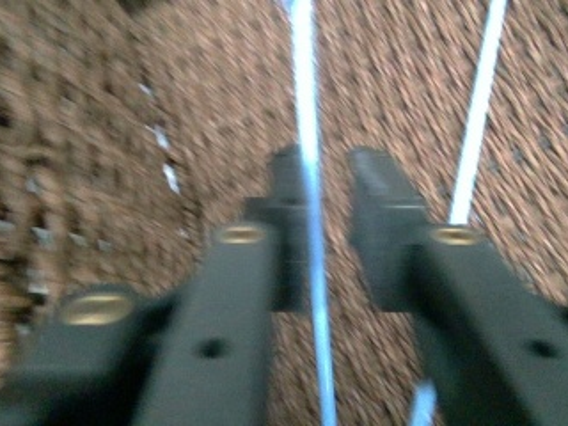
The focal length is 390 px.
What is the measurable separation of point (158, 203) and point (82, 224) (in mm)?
56

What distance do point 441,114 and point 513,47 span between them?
0.046 m

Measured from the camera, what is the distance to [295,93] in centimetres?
19.0

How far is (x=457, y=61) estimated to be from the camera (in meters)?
0.175

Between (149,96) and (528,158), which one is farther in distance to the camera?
(149,96)

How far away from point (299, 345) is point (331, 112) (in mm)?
108

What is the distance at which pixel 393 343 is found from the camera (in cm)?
15.7

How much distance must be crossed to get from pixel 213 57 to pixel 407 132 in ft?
0.354

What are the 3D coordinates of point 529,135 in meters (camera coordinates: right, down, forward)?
(0.107, -0.034, 0.162)

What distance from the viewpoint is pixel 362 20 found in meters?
0.190

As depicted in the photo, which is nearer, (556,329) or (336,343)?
(556,329)

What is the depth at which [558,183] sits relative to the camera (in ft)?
0.510

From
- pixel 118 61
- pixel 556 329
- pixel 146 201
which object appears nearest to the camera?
pixel 556 329

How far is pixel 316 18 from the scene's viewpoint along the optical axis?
195 millimetres

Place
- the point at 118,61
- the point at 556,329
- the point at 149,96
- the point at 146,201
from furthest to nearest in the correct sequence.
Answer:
the point at 149,96, the point at 118,61, the point at 146,201, the point at 556,329

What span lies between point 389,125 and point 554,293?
0.321 ft

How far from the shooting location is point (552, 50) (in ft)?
0.548

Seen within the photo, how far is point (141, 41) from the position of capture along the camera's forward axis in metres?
0.214

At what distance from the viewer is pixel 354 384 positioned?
15.7cm

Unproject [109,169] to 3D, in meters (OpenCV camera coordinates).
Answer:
(-0.061, -0.015, 0.137)

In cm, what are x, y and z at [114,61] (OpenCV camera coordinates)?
(-7.7, -6.9, 17.6)

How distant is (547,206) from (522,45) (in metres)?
0.076
